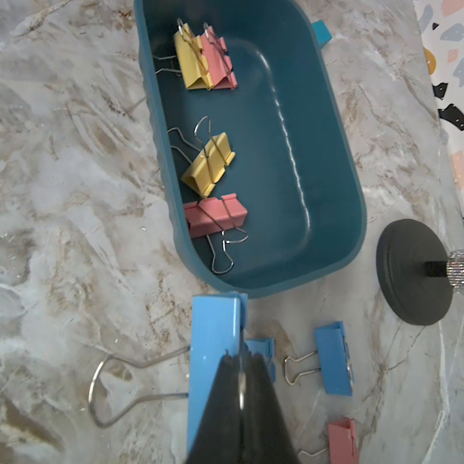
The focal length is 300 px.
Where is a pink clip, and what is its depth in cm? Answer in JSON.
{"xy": [215, 215], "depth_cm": 24.9}
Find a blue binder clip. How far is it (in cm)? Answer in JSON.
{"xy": [332, 348], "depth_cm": 26.9}
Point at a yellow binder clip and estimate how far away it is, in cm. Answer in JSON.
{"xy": [187, 44], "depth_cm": 27.5}
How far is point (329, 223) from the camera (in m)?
0.288
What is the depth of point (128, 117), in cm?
25.8
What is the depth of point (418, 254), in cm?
34.5
